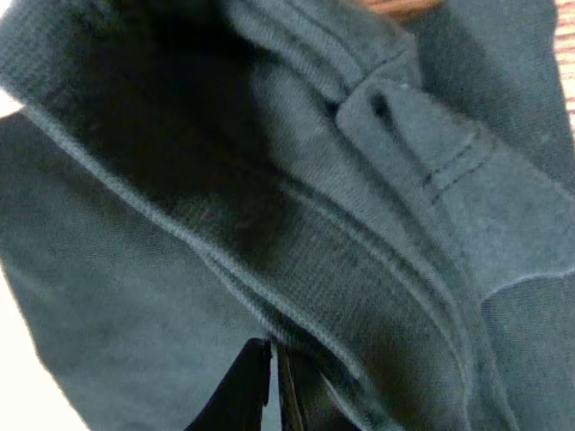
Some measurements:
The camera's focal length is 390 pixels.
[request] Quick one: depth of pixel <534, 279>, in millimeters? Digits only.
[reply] 103
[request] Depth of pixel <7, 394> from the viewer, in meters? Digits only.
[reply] 0.23
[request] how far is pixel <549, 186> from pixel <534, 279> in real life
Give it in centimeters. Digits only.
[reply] 3
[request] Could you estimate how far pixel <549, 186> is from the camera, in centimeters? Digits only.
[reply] 9
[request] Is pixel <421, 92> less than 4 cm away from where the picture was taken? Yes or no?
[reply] No.
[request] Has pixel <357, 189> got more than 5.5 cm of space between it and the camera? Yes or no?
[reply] Yes.
